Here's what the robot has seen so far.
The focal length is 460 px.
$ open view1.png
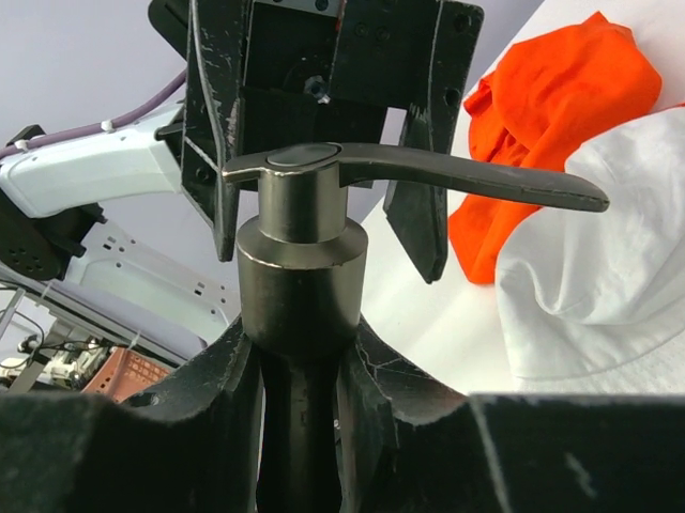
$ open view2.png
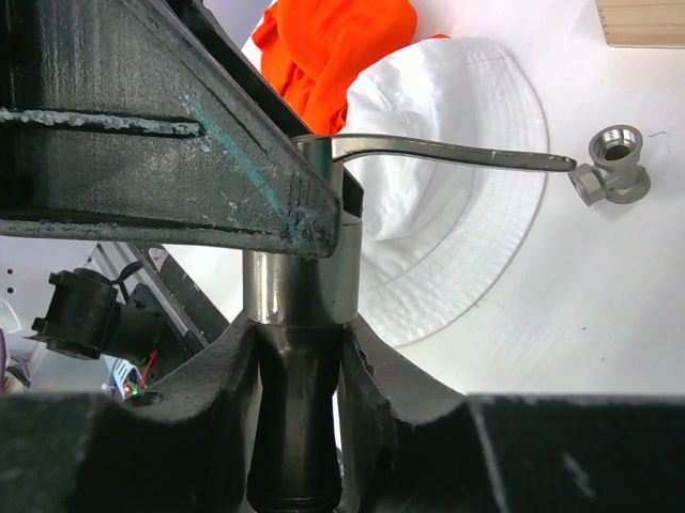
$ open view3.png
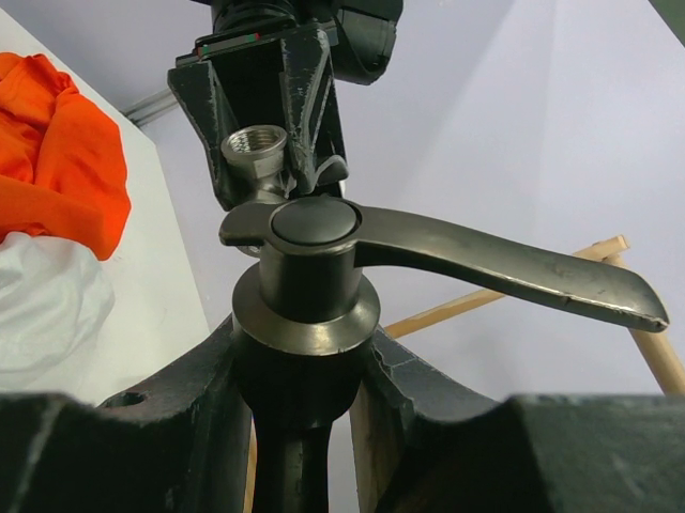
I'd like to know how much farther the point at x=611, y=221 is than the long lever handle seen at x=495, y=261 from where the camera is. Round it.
69 centimetres

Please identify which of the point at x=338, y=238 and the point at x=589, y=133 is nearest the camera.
the point at x=338, y=238

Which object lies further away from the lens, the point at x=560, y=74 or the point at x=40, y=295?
the point at x=560, y=74

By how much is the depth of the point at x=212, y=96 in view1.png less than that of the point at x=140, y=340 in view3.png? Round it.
40 centimetres

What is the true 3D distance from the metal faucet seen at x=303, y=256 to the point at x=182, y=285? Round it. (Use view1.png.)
42 centimetres

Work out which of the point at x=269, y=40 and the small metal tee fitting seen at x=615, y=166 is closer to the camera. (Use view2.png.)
the small metal tee fitting seen at x=615, y=166

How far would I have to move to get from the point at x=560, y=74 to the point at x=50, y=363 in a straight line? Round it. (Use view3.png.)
87 centimetres

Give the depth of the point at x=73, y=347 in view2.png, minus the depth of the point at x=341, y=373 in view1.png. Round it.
35 centimetres

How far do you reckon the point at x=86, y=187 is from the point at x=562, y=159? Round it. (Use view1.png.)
40 centimetres

